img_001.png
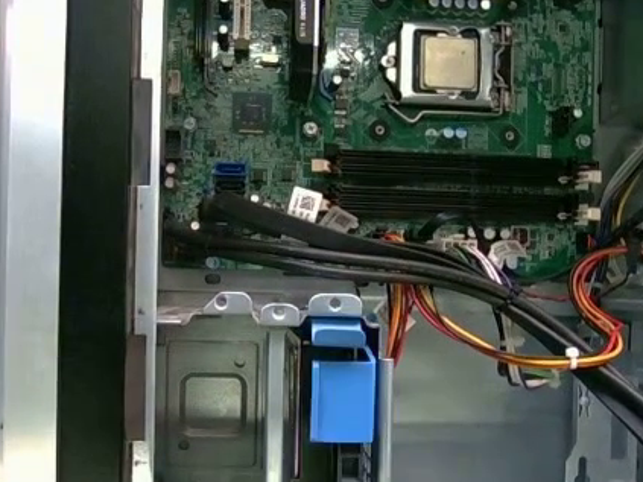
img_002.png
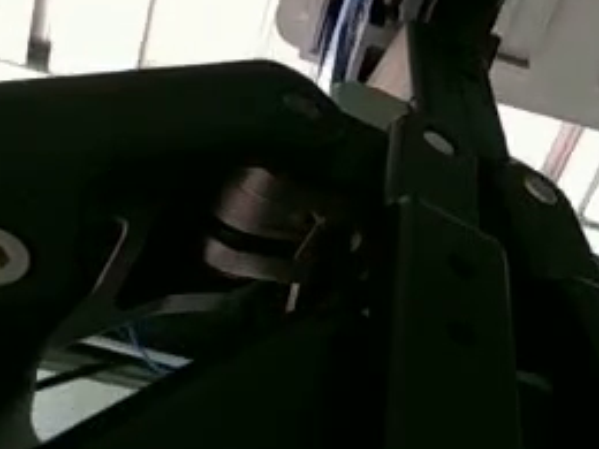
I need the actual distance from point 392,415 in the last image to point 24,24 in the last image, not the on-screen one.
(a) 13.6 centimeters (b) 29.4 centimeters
b
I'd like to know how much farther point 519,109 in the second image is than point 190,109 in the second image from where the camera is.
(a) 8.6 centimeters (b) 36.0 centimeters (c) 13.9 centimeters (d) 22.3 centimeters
d
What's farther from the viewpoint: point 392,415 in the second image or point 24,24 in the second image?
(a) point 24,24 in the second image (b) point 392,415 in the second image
a
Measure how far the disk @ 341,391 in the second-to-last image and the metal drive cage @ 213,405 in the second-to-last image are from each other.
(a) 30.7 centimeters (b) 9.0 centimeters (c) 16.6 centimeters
c
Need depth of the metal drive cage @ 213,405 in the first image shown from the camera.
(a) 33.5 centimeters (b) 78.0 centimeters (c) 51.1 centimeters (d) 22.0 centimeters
a
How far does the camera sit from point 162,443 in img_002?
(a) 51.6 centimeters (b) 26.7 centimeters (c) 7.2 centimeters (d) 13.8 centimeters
c
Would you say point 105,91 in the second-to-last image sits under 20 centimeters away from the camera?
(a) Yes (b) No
a
